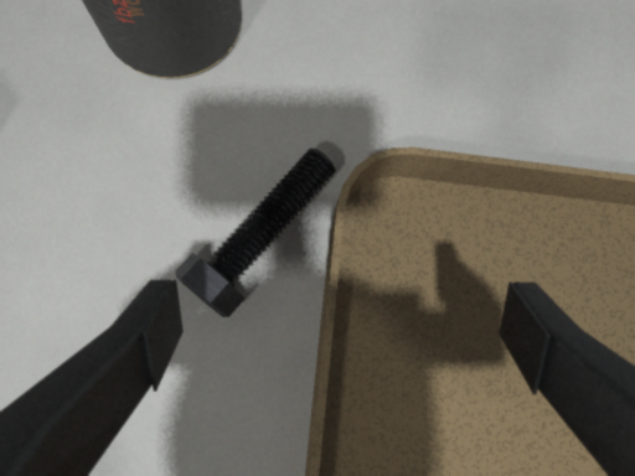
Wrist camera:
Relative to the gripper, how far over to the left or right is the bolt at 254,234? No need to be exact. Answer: 0.03 m to the left
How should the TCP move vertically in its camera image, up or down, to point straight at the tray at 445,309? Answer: Down
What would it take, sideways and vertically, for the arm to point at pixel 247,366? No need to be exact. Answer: 0.04 m to the left; 0.06 m down
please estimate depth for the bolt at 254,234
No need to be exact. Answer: 0.19 m
